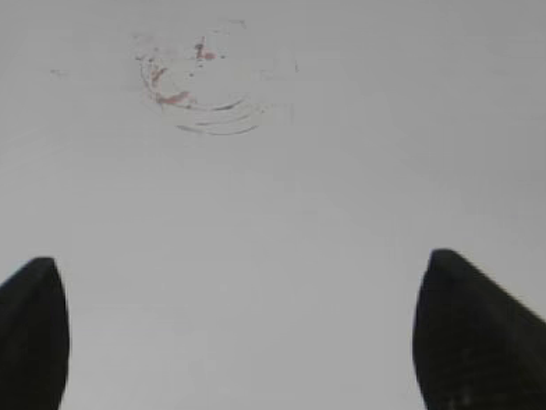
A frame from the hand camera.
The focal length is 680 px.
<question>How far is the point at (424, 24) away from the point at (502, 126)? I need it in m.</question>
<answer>They're about 0.101 m apart.</answer>
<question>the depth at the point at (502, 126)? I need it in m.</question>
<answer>About 0.426 m.</answer>
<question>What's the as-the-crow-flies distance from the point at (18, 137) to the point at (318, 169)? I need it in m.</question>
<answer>They're about 0.177 m apart.</answer>
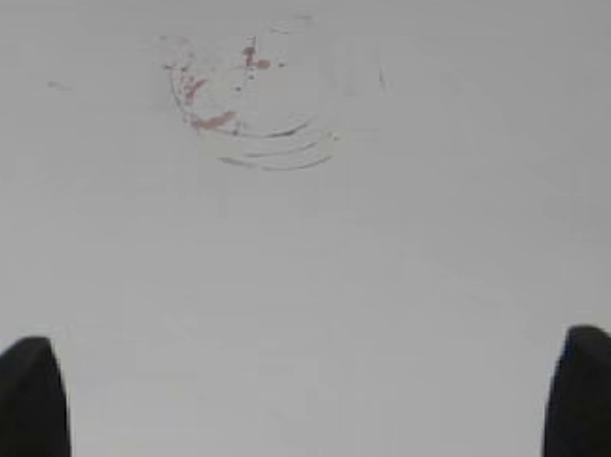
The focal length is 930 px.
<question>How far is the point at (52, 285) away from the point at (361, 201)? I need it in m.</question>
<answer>They're about 0.133 m apart.</answer>
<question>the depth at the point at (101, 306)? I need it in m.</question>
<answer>About 0.369 m.</answer>
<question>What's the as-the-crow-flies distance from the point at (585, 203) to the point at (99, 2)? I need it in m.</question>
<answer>They're about 0.263 m apart.</answer>
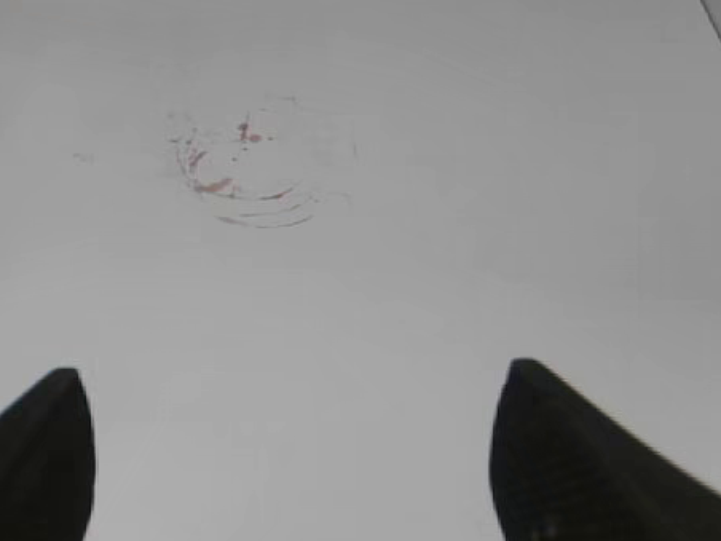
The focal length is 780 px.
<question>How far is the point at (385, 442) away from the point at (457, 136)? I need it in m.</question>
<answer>They're about 0.204 m apart.</answer>
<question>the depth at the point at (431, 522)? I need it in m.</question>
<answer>About 0.321 m.</answer>
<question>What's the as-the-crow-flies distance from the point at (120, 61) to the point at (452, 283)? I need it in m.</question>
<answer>They're about 0.256 m apart.</answer>
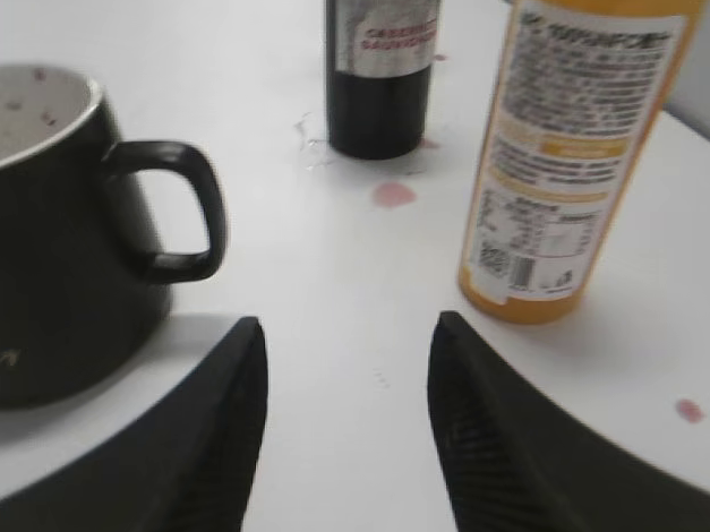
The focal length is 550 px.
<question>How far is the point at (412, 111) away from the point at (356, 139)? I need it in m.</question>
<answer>They're about 0.034 m apart.</answer>
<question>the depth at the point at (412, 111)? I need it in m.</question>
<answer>About 0.294 m.</answer>
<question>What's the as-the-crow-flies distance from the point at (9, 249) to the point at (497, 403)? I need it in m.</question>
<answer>They're about 0.138 m apart.</answer>
